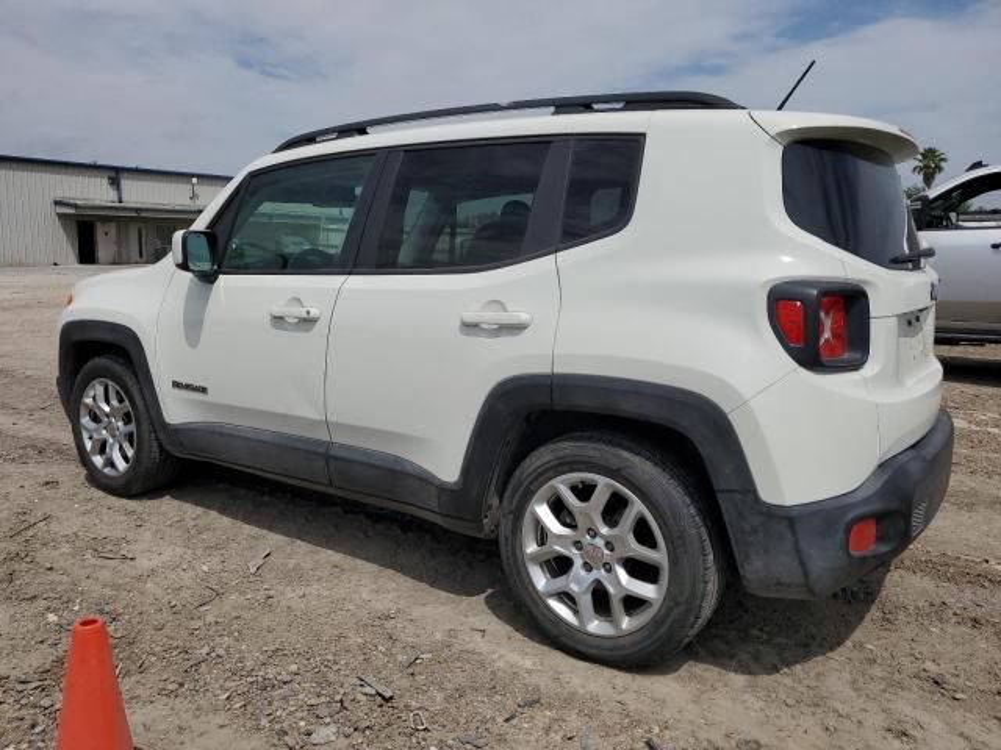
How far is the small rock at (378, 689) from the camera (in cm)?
273.0
